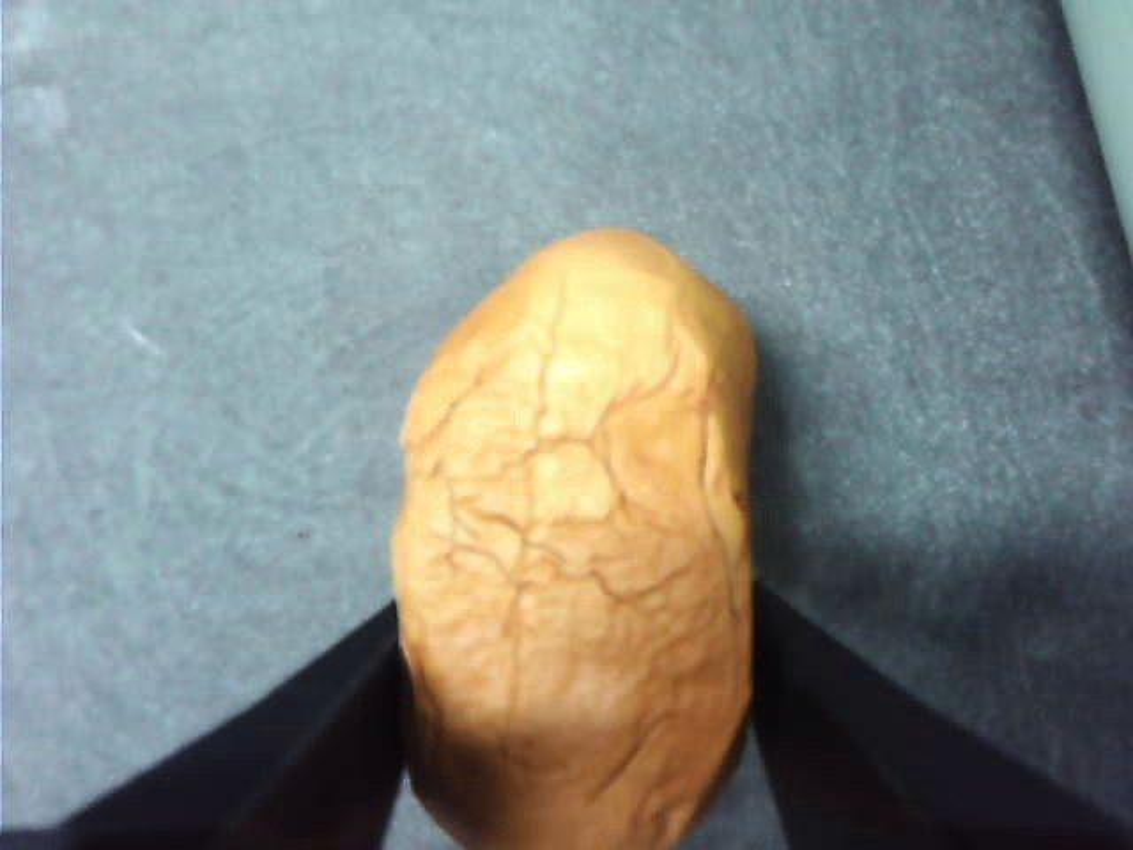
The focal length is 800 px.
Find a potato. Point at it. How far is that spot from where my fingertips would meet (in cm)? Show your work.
Where the fingertips would meet: pixel (586, 614), depth ≈ 12.3 cm
Potato: pixel (572, 539), depth ≈ 8.9 cm
Forward = object depth − fingertip depth = 8.9 − 12.3 = -3.4 cm
Right of the fingertips ≈ -0.2 cm
Down from the fingertips ≈ -1.7 cm
Distance = √(forward² + right² + down²) = √((-3.4)² + (-0.2)² + (-1.7)²) = 3.8 cm
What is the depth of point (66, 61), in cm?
15.8
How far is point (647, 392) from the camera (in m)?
0.095
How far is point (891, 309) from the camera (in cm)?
14.2
